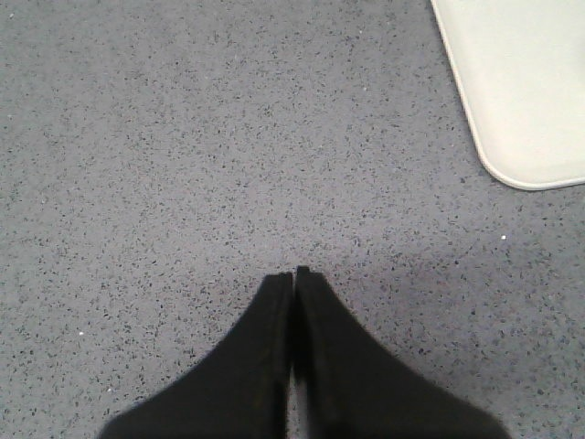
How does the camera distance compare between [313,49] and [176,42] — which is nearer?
[313,49]

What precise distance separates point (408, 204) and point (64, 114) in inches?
12.55

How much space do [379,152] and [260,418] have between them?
0.975 feet

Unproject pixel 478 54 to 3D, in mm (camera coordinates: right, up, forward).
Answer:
(147, 115, 359)

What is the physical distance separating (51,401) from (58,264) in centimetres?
9.9

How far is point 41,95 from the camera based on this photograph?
43.2 centimetres

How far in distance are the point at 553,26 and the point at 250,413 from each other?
0.40 metres

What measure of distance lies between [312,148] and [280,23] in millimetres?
138

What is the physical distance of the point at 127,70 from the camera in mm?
424

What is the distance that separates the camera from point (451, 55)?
1.157 feet

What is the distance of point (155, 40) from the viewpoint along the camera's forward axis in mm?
433

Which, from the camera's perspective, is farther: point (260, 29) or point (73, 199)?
point (260, 29)

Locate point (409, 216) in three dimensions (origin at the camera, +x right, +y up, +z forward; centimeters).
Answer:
(8.2, -1.2, 31.7)

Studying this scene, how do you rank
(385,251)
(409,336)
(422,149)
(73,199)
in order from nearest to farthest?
(409,336)
(385,251)
(422,149)
(73,199)

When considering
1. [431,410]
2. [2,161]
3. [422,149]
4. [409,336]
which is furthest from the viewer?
[2,161]

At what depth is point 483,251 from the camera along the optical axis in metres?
0.30

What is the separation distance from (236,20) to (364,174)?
0.668 ft

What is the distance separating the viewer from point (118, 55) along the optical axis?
0.43 m

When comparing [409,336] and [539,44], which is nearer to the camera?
[409,336]

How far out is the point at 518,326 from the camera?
0.28 m

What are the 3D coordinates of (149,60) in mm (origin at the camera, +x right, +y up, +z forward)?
(-135, 130, 424)

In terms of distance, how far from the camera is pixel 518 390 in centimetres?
26.4

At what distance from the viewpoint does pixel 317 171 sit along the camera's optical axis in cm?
34.5
